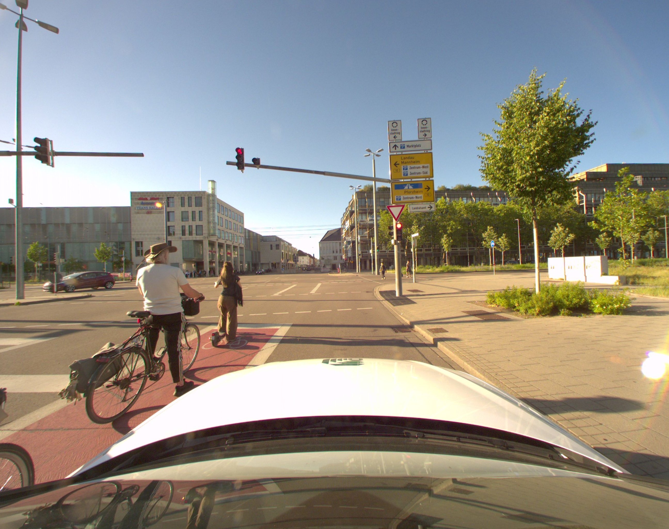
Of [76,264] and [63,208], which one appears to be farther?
[63,208]

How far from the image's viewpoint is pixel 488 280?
17.0 m

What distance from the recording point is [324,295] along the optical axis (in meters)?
12.1

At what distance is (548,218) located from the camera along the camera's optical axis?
6122 centimetres

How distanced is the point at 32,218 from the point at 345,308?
8839cm

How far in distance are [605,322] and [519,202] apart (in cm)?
377

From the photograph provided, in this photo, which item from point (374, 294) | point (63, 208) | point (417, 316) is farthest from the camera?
point (63, 208)

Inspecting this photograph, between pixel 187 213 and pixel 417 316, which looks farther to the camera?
pixel 187 213

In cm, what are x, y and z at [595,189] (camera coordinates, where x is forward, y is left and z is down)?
(7004, -7163, -2027)

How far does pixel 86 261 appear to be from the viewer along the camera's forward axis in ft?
194

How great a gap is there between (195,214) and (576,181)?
6947 cm

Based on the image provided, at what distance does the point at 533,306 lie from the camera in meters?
6.28

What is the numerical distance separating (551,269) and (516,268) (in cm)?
1705

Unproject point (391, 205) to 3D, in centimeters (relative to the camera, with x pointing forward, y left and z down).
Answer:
(1130, -237, -256)

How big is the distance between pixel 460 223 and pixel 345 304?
55.2m

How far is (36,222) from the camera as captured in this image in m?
58.6

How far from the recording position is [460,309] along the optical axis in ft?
24.4

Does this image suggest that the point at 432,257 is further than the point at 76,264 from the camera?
Yes

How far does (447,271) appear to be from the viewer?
2977cm

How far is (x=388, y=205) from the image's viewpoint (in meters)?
11.3

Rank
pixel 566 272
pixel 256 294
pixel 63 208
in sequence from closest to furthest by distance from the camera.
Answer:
pixel 256 294 < pixel 566 272 < pixel 63 208

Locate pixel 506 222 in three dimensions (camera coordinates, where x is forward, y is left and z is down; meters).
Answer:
(68.86, -46.12, -10.89)

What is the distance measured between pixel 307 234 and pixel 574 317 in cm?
3063
